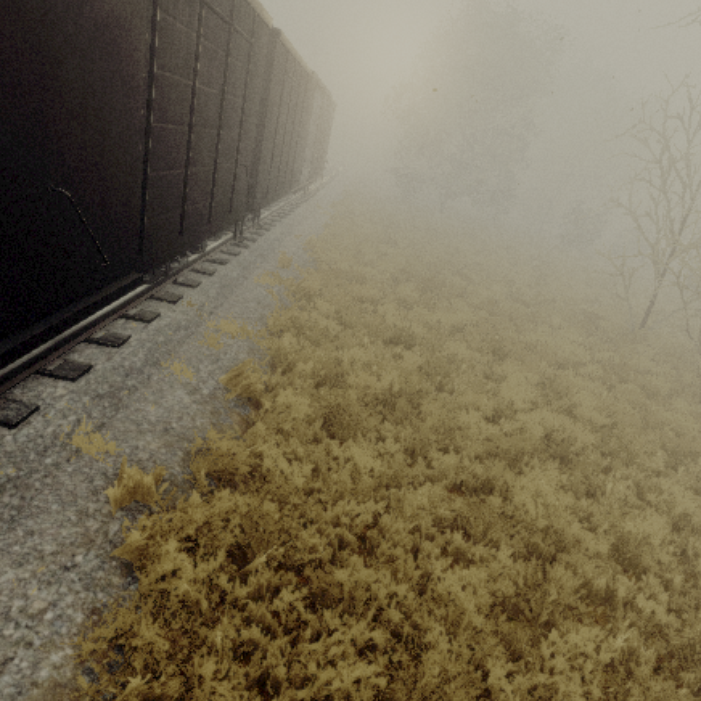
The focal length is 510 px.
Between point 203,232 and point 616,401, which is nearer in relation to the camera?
point 203,232

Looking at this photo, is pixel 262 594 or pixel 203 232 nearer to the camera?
pixel 262 594

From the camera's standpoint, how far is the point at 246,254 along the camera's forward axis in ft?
42.5

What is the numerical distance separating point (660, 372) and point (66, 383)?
11.8 m

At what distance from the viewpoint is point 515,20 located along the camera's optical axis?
102 ft

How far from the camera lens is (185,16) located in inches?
228

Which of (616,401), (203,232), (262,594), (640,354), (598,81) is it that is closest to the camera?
(262,594)

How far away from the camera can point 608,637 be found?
14.5 ft

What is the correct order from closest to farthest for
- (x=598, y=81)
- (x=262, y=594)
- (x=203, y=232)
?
(x=262, y=594)
(x=203, y=232)
(x=598, y=81)

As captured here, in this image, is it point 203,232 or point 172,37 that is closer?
point 172,37

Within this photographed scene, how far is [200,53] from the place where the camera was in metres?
6.45

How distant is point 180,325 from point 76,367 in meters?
2.22

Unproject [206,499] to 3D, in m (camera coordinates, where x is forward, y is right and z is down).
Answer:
(5.10, -1.42, 1.47)

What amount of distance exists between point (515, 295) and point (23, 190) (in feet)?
51.3

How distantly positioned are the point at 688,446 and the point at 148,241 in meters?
8.55

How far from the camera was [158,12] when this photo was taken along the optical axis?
5025 millimetres

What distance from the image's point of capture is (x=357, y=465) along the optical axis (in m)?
5.77

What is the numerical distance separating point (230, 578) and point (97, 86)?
4.26 m

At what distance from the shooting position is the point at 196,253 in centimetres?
995

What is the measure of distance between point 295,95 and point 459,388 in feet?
31.6

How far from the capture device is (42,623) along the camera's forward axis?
10.9ft

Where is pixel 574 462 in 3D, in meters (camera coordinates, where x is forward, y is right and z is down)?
(7.34, 3.25, 1.62)
